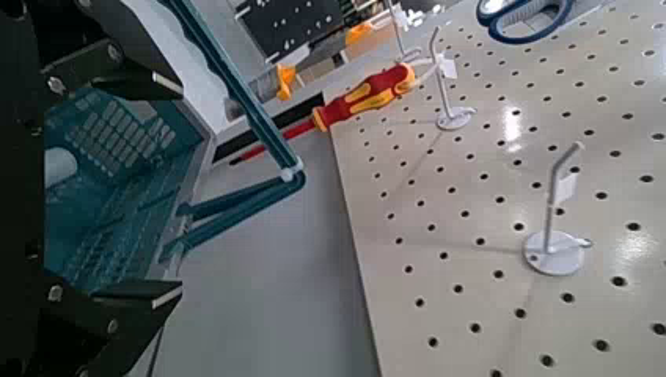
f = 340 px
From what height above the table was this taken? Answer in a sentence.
The camera is at 0.26 metres.
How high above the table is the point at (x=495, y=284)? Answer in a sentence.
Its height is 0.03 metres.
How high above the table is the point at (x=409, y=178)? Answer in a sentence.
It's 0.03 metres up.
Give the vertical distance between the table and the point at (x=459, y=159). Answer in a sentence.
Its height is 0.03 metres.
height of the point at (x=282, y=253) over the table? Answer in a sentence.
It's 0.00 metres up.
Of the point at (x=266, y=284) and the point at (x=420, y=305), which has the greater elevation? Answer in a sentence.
The point at (x=420, y=305) is higher.
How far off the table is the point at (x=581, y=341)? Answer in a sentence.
It's 0.03 metres up.
